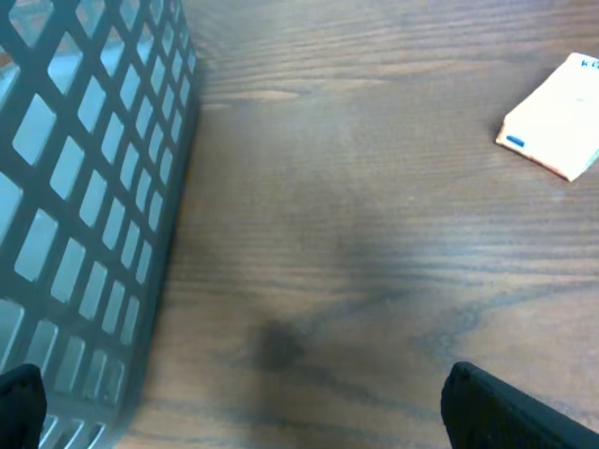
### Quick one: fingertip distance to the basket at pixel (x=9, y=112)?
11.3 cm

